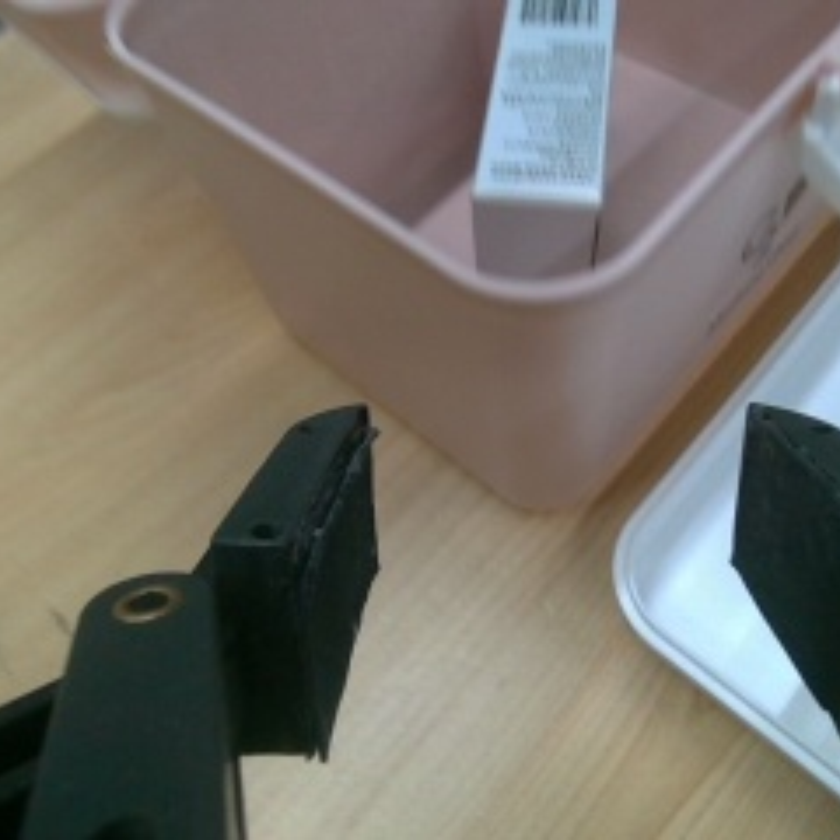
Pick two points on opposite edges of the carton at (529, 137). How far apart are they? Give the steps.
Physical size ~ 3.4 cm
Endpoints: (484, 134), (606, 143)
Size in pixels = sqrt((606 - 484)**2 + (143 - 134)**2) = 122 px
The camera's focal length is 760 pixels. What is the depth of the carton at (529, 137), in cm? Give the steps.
Depth = focal length * physical size / size in pixels = 760 * 3.4 / 122 = 21.2 cm
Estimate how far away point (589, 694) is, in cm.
22.7
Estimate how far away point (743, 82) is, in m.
0.32
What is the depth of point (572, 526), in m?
0.25
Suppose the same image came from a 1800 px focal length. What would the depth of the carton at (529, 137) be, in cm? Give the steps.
Depth = focal length * physical size / size in pixels = 1800 * 3.4 / 122 = 50.2 cm
